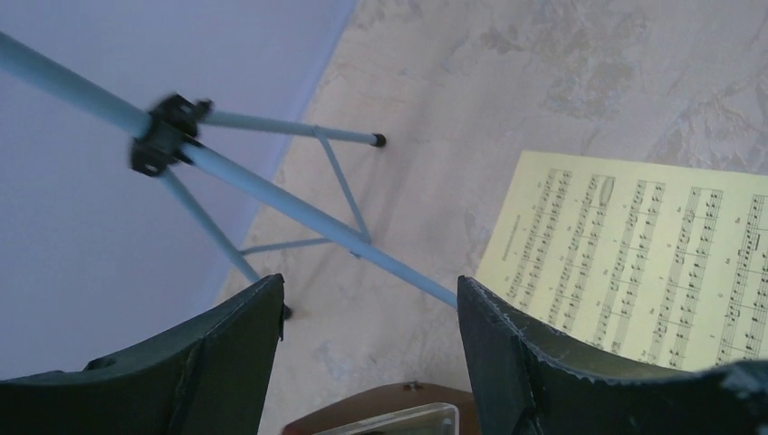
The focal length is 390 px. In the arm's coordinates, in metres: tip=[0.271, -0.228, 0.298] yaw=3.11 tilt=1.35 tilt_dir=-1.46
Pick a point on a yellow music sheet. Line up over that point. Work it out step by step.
Yellow music sheet: pixel (625, 256)
Spot straight below the gripper: (540, 360)
Gap right in the image ≈ 0.089 m
Gap up in the image ≈ 0.084 m
Image right, in the arm's axes = (cos(yaw), sin(yaw)) = (cos(3.11), sin(3.11)) = (-1.000, 0.032)
Image up, in the arm's axes = (-sin(yaw), cos(yaw)) = (-0.032, -1.000)
Move = gap right × image right + gap up × image up = 0.089 × (-1.000, 0.032) + 0.084 × (-0.032, -1.000) = (-0.092, -0.081) m
Target = tip + move = (0.271, -0.228) + (-0.092, -0.081) = (0.179, -0.309) m
Distance to move = √((-0.092)² + (-0.081)²) = 0.123 m
Lined up before moving (within 0.02 m)? 0.123 ≥ 0.02, so no
